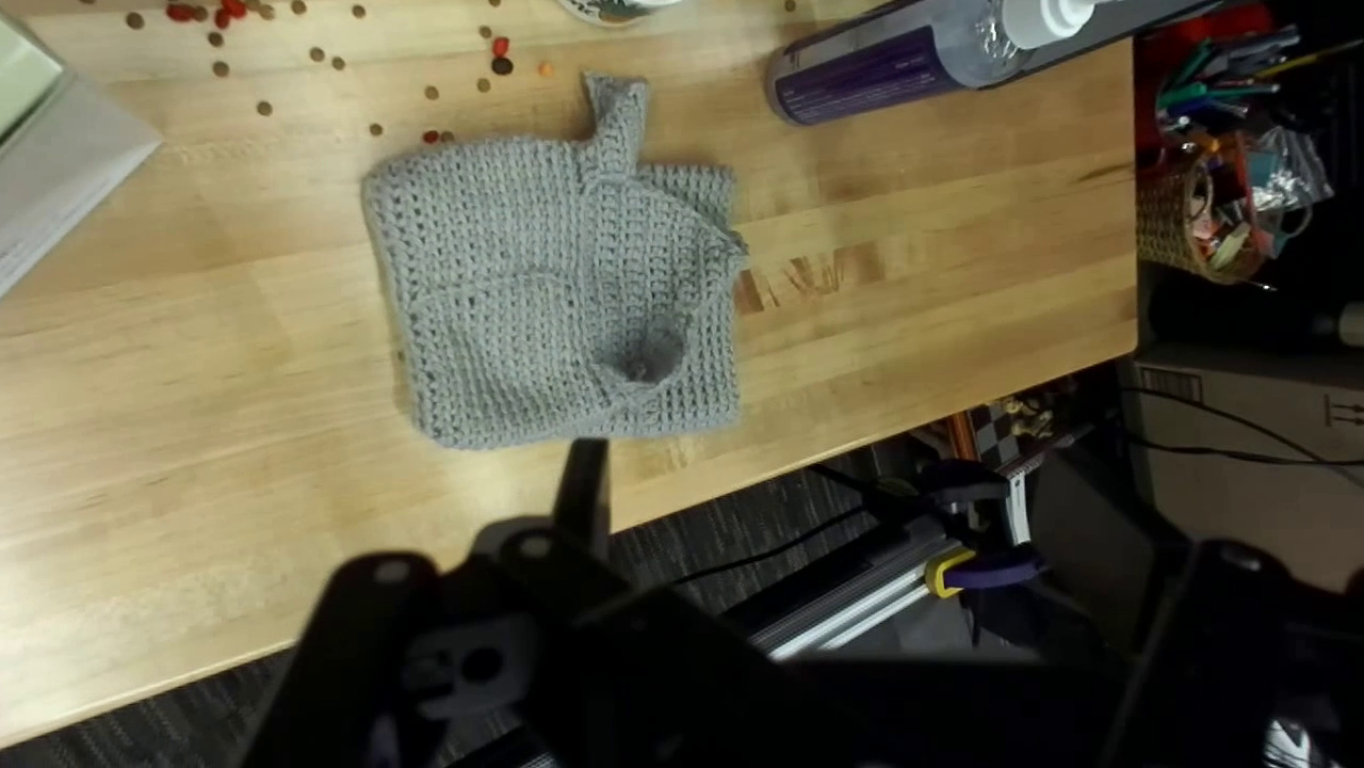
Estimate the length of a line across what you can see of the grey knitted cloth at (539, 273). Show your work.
Physical size ≈ 18.2 cm
Edges: (388, 306), (736, 232)
Size in pixels = √((736 − 388)² + (306 − 232)²) = 356 px
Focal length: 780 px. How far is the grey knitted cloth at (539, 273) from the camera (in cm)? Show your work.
Distance from the camera = focal length × physical size / size in pixels = 780 × 18.2 / 356 = 39.9 cm
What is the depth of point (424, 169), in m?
0.35
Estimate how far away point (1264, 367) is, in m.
0.90
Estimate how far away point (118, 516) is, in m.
0.34
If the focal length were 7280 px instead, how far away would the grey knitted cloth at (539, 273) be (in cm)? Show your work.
Distance from the camera = focal length × physical size / size in pixels = 7280 × 18.2 / 356 = 372.2 cm
